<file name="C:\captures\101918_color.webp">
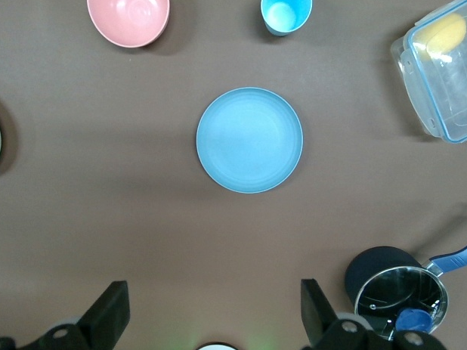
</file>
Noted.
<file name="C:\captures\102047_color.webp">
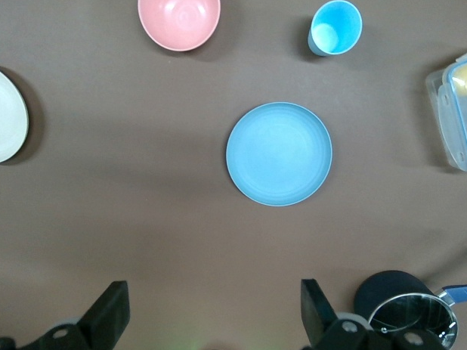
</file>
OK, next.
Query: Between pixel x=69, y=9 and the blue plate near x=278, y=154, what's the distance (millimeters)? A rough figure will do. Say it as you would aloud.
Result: Four hundred seventy-three millimetres.
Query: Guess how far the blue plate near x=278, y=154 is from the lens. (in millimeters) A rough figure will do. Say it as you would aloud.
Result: Five hundred seventy millimetres.
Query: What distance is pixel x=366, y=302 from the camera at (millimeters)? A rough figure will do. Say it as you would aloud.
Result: Five hundred eighty-one millimetres.
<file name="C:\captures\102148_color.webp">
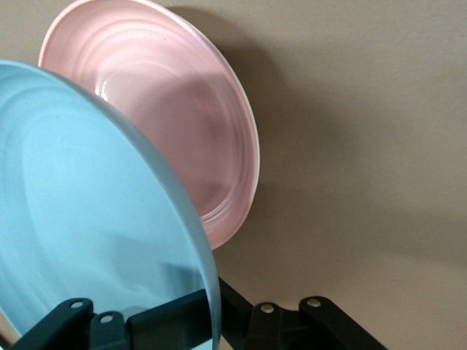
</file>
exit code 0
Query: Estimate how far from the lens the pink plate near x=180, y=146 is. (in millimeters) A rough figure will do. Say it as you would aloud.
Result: Two hundred thirty-seven millimetres.
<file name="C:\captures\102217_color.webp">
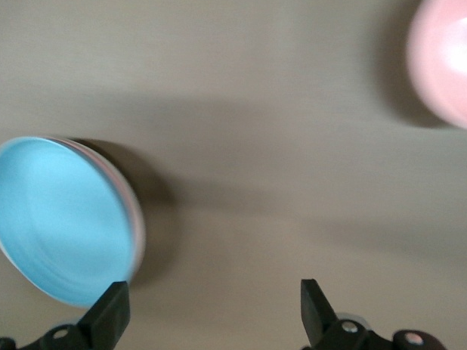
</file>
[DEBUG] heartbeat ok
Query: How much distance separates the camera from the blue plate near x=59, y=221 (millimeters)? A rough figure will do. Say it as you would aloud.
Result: Three hundred sixty-seven millimetres.
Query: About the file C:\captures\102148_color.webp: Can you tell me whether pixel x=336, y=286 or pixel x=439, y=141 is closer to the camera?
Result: Pixel x=439, y=141.
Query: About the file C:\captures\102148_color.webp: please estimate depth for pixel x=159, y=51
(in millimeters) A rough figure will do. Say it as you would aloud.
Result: Two hundred eight millimetres.
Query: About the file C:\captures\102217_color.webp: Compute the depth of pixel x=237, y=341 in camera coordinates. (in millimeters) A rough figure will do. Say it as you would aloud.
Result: Three hundred seventy-three millimetres.
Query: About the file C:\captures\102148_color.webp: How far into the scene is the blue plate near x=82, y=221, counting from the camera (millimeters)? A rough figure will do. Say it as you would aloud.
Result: One hundred seventy millimetres.
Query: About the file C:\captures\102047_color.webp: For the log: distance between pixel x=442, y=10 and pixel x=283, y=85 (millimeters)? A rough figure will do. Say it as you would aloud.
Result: Two hundred ninety-six millimetres.
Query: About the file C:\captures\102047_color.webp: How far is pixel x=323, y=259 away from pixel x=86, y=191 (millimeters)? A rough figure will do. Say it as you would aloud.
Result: Five hundred twenty-two millimetres.
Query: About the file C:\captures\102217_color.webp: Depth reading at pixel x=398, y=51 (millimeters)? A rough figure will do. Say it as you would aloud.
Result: Two hundred sixty-four millimetres.
